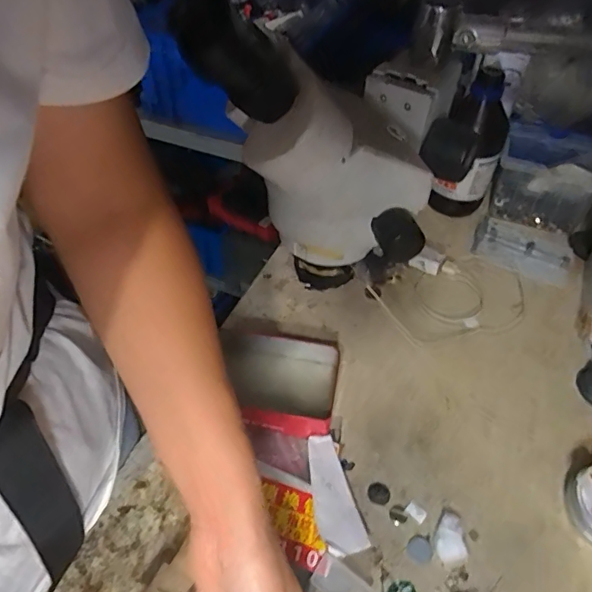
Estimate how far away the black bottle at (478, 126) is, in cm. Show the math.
Endpoints: (497, 66), (436, 211)
Actual size ≈ 19.8 cm
Apparent size = √((497 − 436)² + (211 − 66)²) = 157 px
Focal length ≈ 490 px
Distance from the camera = focal length × actual size / apparent size = 490 × 19.8 / 157 = 61.8 cm
